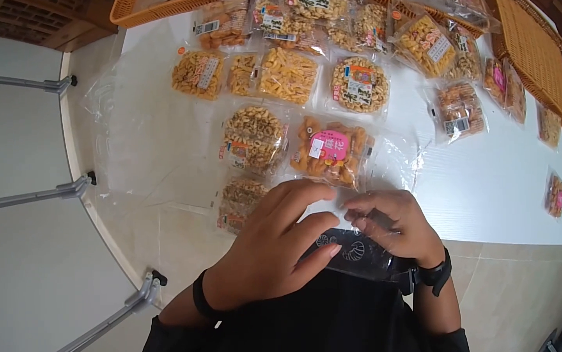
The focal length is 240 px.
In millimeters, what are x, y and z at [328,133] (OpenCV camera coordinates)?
(56, -50, 276)

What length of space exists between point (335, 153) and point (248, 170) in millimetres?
110

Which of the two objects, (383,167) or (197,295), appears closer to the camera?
(197,295)

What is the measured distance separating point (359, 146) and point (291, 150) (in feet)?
0.278

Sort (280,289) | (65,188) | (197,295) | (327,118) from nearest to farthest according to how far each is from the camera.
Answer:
(280,289) < (197,295) < (327,118) < (65,188)

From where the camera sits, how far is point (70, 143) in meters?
1.293

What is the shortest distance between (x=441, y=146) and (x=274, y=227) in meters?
0.273

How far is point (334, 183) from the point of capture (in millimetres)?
295

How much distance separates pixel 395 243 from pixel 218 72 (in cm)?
31.4

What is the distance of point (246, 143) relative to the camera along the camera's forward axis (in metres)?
0.300

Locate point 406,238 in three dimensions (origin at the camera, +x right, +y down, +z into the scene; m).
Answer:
(0.154, 0.073, 0.256)

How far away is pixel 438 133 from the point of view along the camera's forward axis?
0.973 feet

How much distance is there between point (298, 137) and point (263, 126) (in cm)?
4.6

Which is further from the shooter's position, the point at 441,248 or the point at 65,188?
the point at 65,188

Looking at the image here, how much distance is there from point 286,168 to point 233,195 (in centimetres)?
7.6

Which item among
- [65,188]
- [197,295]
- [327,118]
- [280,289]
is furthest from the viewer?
[65,188]

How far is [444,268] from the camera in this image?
0.255 meters

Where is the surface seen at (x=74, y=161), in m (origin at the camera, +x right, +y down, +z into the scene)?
(-1.501, -0.127, 1.275)

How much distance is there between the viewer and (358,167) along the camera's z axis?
0.926 ft

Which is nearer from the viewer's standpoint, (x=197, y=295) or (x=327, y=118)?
(x=197, y=295)

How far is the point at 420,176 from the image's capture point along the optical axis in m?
0.304

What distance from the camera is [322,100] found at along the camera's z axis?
0.321 meters

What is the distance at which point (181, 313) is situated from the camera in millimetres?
294
